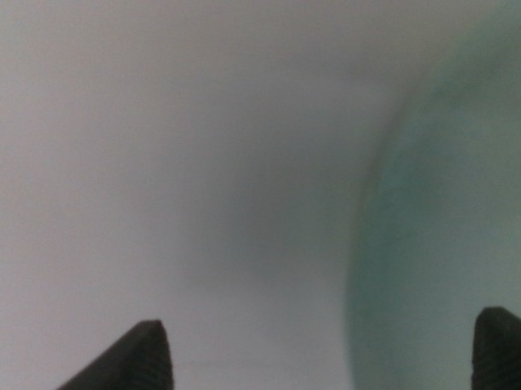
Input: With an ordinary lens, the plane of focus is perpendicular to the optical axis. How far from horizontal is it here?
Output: About 11 degrees
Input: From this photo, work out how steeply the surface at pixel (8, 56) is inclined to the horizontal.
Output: About 0 degrees
